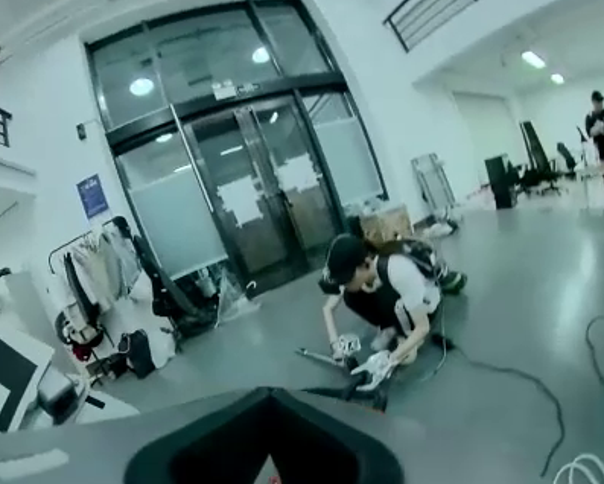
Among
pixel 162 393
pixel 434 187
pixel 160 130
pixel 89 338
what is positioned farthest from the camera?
pixel 434 187

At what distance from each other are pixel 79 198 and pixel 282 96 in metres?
2.82

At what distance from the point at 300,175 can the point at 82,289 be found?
9.346ft

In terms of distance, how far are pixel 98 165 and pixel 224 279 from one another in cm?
198.0

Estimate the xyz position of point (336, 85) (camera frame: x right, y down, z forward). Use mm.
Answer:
(554, -2360, 3224)

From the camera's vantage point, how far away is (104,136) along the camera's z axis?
83.40 inches

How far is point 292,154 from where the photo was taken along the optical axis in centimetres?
305.0

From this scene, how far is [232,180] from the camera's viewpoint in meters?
2.80

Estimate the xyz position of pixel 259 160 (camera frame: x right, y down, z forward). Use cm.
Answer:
(-53.4, -105.9, 290.6)

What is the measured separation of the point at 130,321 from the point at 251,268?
157.7 cm

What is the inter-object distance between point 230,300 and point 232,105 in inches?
97.12

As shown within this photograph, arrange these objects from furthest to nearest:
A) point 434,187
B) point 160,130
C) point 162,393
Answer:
point 434,187
point 160,130
point 162,393

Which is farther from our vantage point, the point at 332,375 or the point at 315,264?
the point at 315,264

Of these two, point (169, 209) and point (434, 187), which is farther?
point (434, 187)

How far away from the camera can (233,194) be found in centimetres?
281.2

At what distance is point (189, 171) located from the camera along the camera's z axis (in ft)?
8.67

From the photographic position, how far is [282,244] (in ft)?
9.95

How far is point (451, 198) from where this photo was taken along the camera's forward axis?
11.137ft

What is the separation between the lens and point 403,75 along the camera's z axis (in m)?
3.31

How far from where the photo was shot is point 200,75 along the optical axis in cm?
264.0

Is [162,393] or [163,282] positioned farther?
[163,282]

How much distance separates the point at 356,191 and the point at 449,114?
2.44 metres

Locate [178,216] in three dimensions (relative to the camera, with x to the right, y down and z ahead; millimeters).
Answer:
(-1504, -341, 2617)
